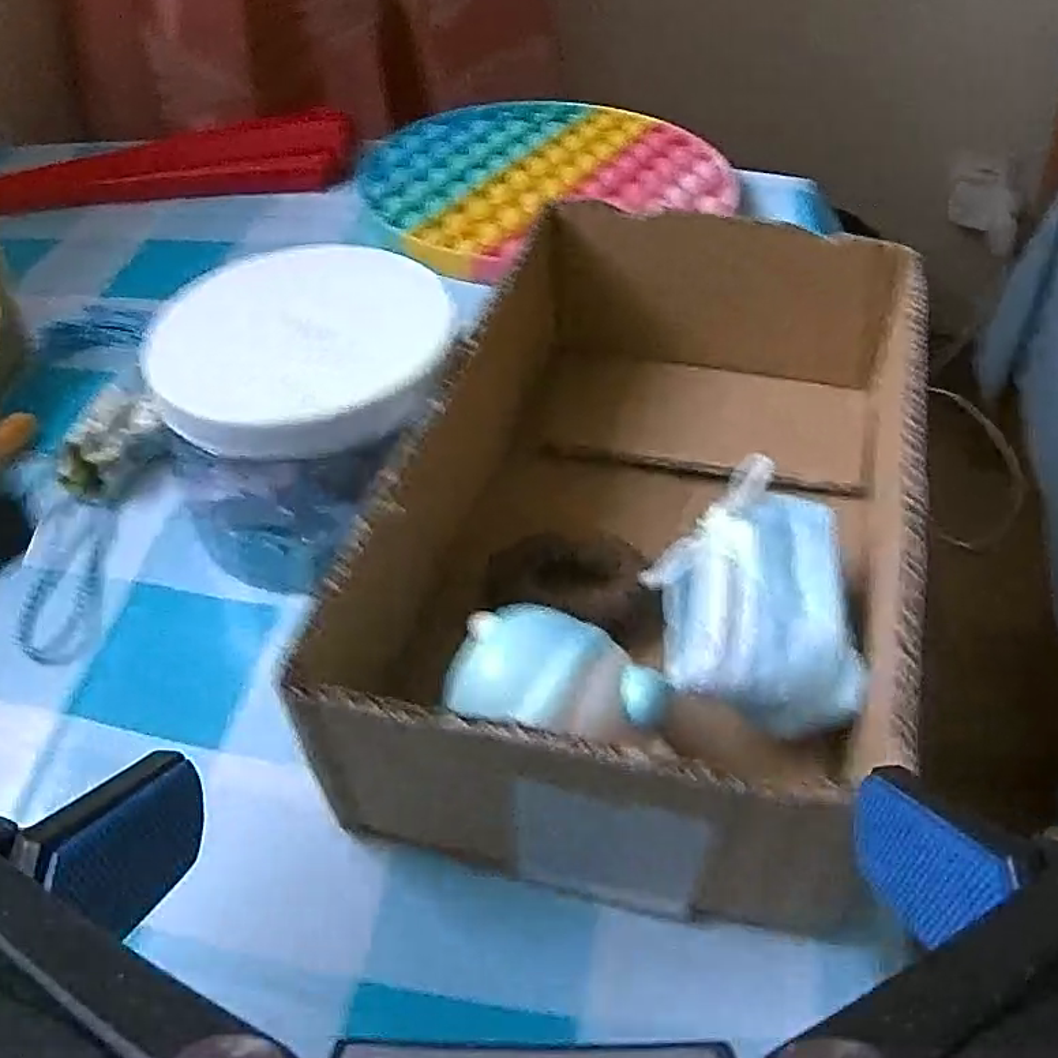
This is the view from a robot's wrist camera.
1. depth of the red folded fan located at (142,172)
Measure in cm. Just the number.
52.8
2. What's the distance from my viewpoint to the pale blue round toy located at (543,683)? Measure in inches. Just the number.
9.0
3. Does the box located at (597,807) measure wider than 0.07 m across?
yes
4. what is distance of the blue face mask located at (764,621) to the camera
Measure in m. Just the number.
0.250
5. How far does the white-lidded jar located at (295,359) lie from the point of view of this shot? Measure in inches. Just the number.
11.5
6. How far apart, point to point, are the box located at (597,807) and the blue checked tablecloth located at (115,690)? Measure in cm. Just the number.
16.5
